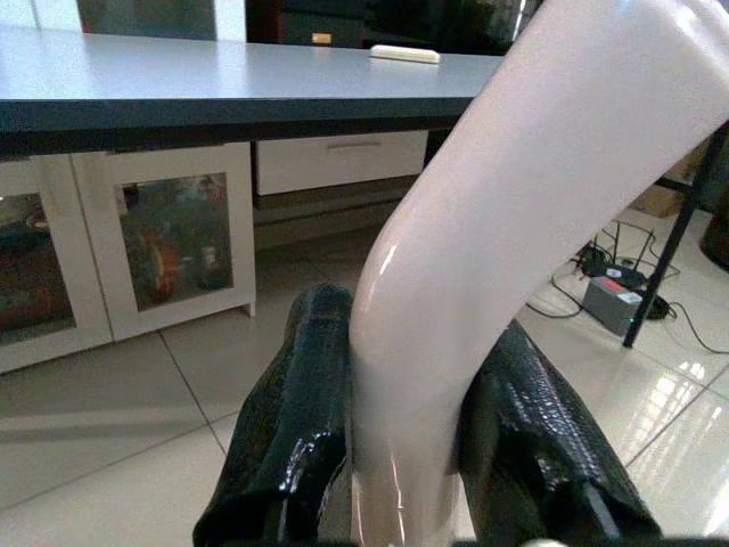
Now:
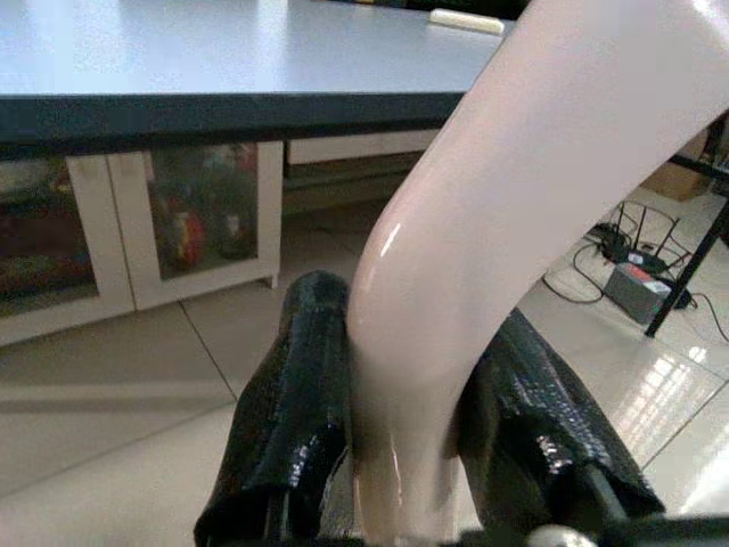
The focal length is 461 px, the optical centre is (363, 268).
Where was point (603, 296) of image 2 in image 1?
[581, 310]
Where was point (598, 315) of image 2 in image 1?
[576, 328]
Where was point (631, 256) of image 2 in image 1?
[609, 271]
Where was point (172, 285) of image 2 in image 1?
[149, 316]
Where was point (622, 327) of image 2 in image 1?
[600, 339]
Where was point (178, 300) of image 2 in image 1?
[156, 330]
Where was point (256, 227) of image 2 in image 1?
[231, 256]
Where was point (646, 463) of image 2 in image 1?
hidden
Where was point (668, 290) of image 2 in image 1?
[640, 300]
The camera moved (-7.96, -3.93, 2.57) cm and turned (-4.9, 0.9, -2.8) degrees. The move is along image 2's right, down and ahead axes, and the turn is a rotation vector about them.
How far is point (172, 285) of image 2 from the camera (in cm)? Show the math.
Match in image 1: (149, 316)
Lens distortion: small
Without the rotation = (149, 316) rotated by (4.9, -0.9, 2.8) degrees = (140, 266)
Disparity in x = 140 - 172 = -32 px
Pixels from centre = 140 - 363 = -223 px
Depth = (focal length * move right - pixels from centre * move ahead) / disparity = (461 * (-7.96) - (-223) * 2.57) / (-32) = (-3669.56 - (-573.11)) / (-32) = -3096.45 / (-32) = 96.8 cm
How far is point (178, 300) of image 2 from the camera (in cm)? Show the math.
Match in image 1: (156, 330)
Lens distortion: small
Without the rotation = (156, 330) rotated by (4.9, -0.9, 2.8) degrees = (147, 280)
Disparity in x = 147 - 178 = -31 px
Pixels from centre = 147 - 363 = -216 px
Depth = (focal length * move right - pixels from centre * move ahead) / disparity = (461 * (-7.96) - (-216) * 2.57) / (-31) = (-3669.56 - (-555.12)) / (-31) = -3114.44 / (-31) = 100.5 cm
